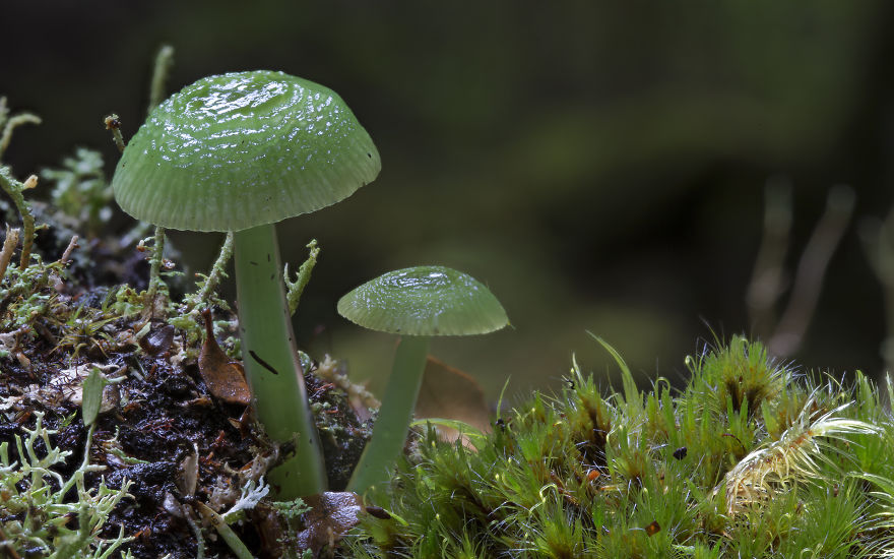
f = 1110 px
The mushroom stem at (275, 362) sits 9.4 centimetres from the camera.
The depth at the mushroom at (246, 195) is 8.4 centimetres.
The depth of the surface at (126, 356) is 9.7 centimetres.
The real-world distance between the mushroom stem at (275, 362) and the mushroom at (246, 195) is approximately 1.6 centimetres.
Measured from the camera, the farther of the surface at (160, 433) and the surface at (87, 201) is the surface at (87, 201).
As the crow flies, the surface at (87, 201) to the surface at (160, 433) is 5.3 centimetres.
The surface at (184, 174) and the surface at (126, 356) are 2.1 centimetres apart.
